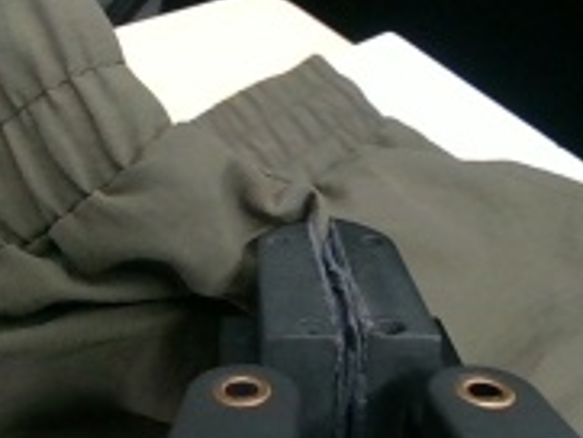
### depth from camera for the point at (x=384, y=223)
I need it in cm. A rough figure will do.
27

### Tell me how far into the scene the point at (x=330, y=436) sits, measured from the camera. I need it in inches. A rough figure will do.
3

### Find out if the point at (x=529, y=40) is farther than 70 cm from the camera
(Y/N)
Y

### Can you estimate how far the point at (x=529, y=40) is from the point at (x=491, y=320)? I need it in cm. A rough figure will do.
77

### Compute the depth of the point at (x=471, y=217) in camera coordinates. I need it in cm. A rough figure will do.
30

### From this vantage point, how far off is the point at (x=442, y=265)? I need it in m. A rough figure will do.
0.27

